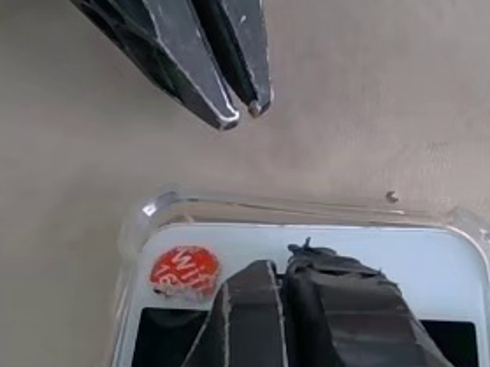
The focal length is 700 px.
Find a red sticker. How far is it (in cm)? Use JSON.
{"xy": [185, 273], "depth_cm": 10.7}
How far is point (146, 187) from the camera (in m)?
0.117
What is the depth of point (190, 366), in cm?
7.1
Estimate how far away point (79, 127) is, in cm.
12.3
